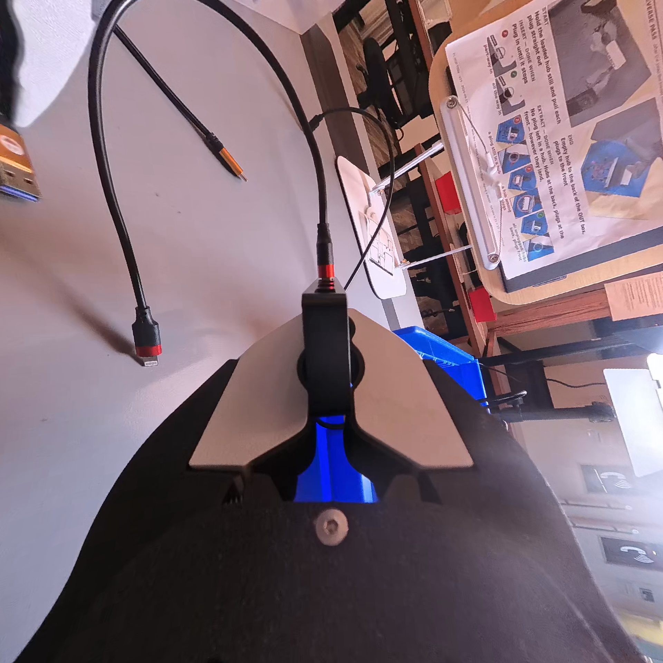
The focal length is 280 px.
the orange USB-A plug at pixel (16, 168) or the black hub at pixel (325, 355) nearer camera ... black hub
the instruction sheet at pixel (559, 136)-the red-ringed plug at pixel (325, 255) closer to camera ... red-ringed plug
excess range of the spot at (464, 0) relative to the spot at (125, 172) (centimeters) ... 127.8
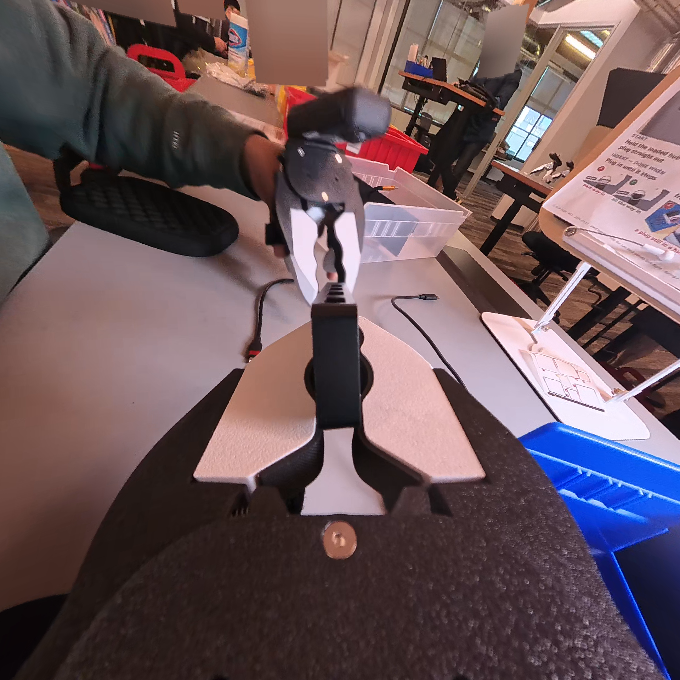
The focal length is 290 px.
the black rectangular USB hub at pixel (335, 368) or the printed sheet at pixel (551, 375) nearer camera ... black rectangular USB hub
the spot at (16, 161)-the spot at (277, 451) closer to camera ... spot at (277, 451)
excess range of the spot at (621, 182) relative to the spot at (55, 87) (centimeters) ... 5.4
